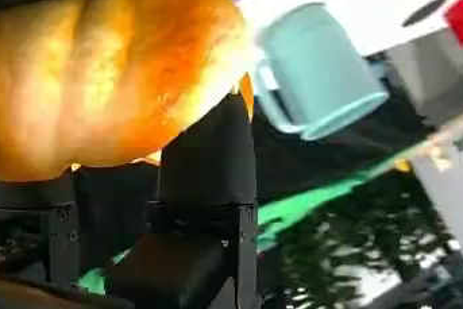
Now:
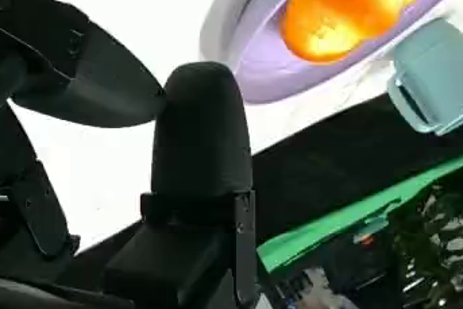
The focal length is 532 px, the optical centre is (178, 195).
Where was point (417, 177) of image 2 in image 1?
[302, 196]
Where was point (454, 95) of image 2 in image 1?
[325, 94]
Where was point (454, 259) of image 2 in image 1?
[339, 285]
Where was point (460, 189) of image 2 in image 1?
[352, 218]
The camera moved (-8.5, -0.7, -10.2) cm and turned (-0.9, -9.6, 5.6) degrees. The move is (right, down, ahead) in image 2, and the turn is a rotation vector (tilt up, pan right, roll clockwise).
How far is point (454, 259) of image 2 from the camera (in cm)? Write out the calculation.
Same point in image 1: (339, 285)
Lens distortion: small
Without the rotation = (339, 285) rotated by (0.9, 9.6, -5.6) degrees = (450, 261)
Parallax in x = 450 - 454 = -4 px, too small to triangulate
Depth ≈ 385.5 cm
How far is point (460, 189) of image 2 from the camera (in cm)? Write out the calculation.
Same point in image 1: (352, 218)
Lens distortion: small
Without the rotation = (352, 218) rotated by (0.9, 9.6, -5.6) degrees = (458, 188)
Parallax in x = 458 - 460 = -2 px, too small to triangulate
Depth ≈ 379.2 cm
